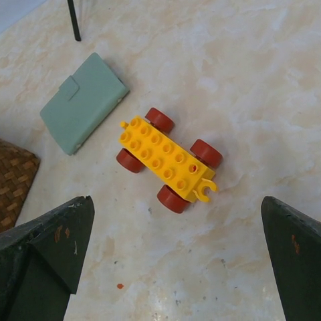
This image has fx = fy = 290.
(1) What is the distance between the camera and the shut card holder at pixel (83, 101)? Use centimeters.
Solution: 33.4 cm
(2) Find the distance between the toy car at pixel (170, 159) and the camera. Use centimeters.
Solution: 24.6 cm
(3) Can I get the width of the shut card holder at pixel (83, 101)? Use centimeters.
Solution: 10.5 cm
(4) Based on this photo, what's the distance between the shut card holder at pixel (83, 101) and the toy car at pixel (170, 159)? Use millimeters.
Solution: 153 mm
